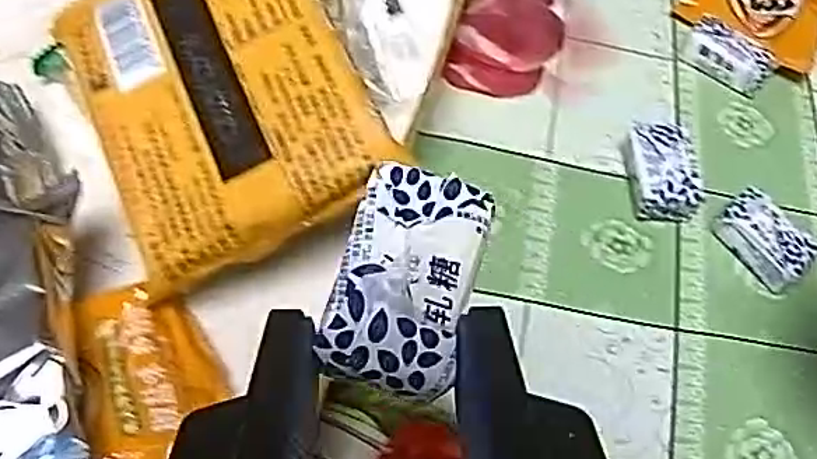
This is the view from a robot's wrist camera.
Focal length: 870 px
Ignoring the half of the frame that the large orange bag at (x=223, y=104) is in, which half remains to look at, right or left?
Right
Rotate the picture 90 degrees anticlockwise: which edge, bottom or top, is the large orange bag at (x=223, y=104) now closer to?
Bottom
